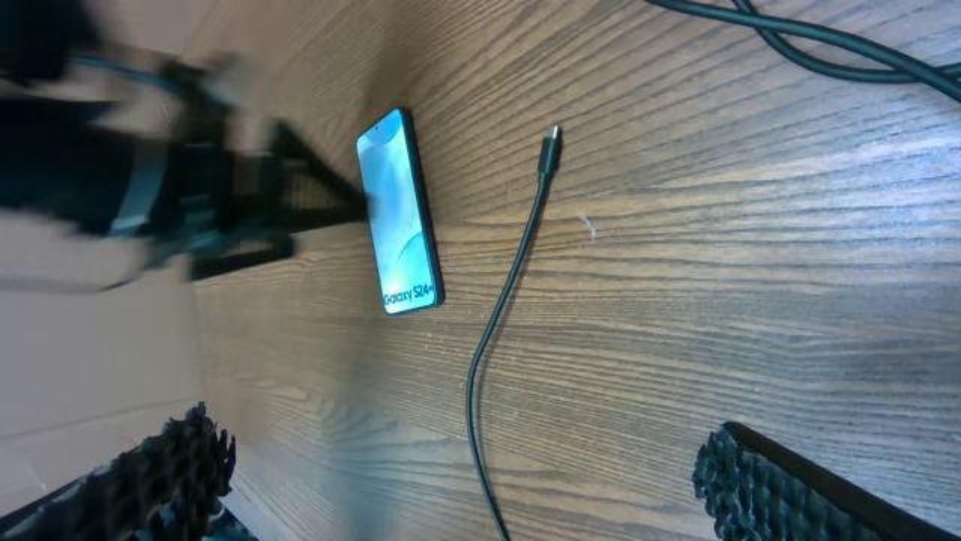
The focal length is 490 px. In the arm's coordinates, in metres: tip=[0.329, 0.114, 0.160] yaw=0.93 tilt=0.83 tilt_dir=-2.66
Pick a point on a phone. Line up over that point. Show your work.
Phone: pixel (401, 233)
Spot straight below the gripper: (748, 320)
Offset right in the image ≈ -0.248 m
Offset up in the image ≈ 0.032 m
Image right, in the arm's axes = (cos(yaw), sin(yaw)) = (cos(0.93), sin(0.93)) = (0.598, 0.802)
Image up, in the arm's axes = (-sin(yaw), cos(yaw)) = (-0.802, 0.598)
Move = offset right × image right + offset up × image up = -0.248 × (0.598, 0.802) + 0.032 × (-0.802, 0.598) = (-0.174, -0.180) m
Goal = tip + move = (0.329, 0.114) + (-0.174, -0.180) = (0.155, -0.066) m
Length of the move = √((-0.174)² + (-0.180)²) = 0.250 m
Already lined up (within 0.02 m)? 0.250 ≥ 0.02, so no
